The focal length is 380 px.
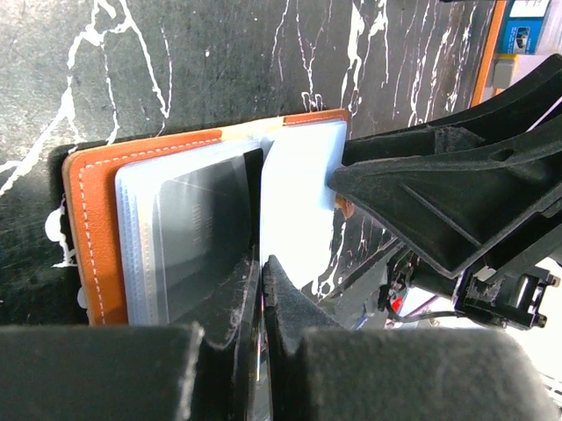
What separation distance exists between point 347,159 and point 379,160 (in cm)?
3.2

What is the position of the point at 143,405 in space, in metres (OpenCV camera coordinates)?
(-0.011, 0.015, 0.029)

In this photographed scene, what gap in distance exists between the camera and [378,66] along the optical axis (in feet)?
0.817

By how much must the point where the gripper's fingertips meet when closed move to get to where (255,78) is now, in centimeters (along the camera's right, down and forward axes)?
(-0.2, -7.2, 0.4)

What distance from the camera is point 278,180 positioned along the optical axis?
0.172 metres

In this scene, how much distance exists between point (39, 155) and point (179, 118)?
0.046m

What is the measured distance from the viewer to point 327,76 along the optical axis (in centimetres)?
20.0

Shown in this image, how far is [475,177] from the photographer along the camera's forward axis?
0.178 meters

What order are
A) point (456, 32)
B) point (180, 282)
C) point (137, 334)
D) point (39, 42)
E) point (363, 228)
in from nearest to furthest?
point (137, 334)
point (39, 42)
point (180, 282)
point (363, 228)
point (456, 32)

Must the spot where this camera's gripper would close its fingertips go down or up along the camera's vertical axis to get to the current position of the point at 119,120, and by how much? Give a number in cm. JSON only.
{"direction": "up", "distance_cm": 4.5}

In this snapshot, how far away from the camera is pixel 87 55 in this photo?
95 millimetres

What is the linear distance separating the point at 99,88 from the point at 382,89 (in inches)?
8.28

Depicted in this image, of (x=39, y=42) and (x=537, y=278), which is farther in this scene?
(x=537, y=278)

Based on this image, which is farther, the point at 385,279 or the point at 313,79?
the point at 385,279

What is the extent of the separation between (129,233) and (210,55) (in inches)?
2.60

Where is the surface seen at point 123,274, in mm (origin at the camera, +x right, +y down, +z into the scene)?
(-51, 21, 119)

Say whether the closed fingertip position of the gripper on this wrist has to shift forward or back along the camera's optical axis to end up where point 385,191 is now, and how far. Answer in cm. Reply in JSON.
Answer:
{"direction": "forward", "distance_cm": 4.8}

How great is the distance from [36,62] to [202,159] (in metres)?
0.059

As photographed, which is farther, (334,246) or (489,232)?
(334,246)

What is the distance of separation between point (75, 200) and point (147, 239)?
2.7 centimetres

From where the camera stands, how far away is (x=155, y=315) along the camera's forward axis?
0.129 meters

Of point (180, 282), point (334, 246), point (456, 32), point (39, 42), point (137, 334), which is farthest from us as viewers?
point (456, 32)

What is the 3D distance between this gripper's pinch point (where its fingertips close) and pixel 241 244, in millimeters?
22

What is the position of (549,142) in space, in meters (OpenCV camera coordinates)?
(0.107, -0.027, 0.154)

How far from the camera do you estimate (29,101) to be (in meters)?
0.087

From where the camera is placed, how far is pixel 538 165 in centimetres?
16.3

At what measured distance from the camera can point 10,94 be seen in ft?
0.275
